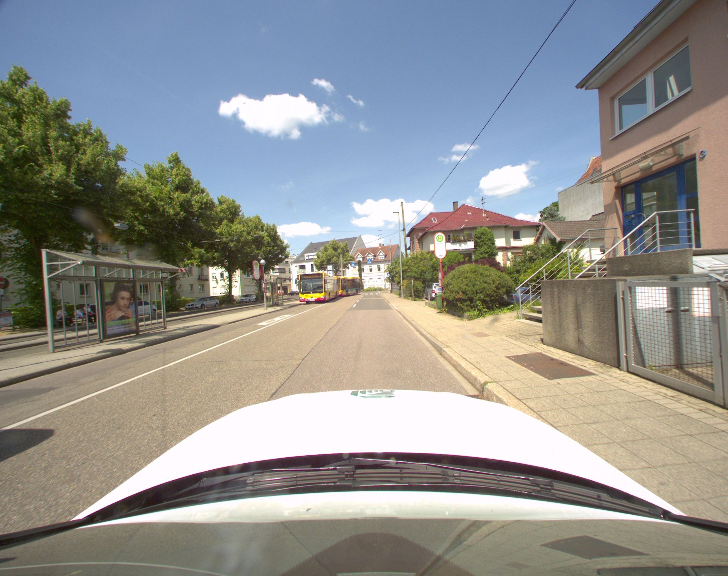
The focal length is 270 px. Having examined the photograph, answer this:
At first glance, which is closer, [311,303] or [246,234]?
[311,303]

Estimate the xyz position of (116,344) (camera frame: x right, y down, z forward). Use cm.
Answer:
(-772, 175, 833)

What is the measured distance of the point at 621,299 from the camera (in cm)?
368

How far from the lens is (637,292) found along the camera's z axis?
3.67m

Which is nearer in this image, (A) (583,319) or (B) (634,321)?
(B) (634,321)

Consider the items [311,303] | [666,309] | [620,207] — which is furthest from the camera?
[311,303]

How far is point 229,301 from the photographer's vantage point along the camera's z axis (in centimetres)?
3565

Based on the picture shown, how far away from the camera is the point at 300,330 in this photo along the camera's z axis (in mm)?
9638

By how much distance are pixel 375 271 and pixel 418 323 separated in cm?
6842

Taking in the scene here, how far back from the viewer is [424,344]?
699 cm

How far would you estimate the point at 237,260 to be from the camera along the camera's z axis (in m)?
41.9

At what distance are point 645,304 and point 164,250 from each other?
30281mm

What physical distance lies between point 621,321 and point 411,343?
4.25 metres

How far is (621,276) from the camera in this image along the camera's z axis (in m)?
4.42

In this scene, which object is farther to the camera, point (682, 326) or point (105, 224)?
point (105, 224)

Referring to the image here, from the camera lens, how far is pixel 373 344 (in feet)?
23.2

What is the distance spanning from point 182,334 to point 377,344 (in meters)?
7.71

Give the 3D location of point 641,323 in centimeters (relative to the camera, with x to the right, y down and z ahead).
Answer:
(367, 49, 367)

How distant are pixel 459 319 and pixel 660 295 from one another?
6.15 metres

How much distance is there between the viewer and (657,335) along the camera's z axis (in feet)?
12.2

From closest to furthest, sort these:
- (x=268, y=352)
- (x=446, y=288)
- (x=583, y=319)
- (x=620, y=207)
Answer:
(x=583, y=319), (x=268, y=352), (x=620, y=207), (x=446, y=288)

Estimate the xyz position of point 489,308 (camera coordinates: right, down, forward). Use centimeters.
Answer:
(422, 75, 954)

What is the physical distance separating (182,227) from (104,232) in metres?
8.16
